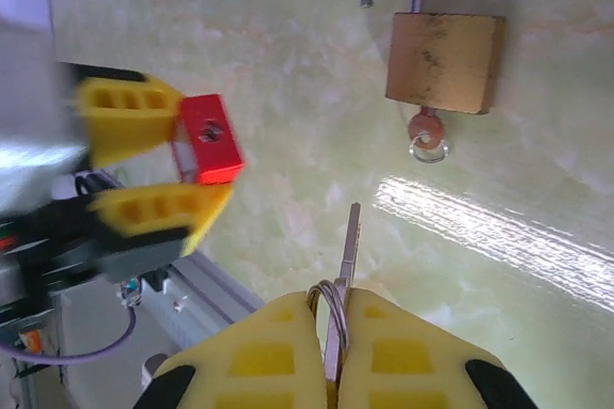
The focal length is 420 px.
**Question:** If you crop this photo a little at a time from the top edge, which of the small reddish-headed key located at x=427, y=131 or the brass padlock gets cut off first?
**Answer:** The brass padlock.

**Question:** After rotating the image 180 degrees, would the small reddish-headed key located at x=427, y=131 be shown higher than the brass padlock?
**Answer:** Yes.

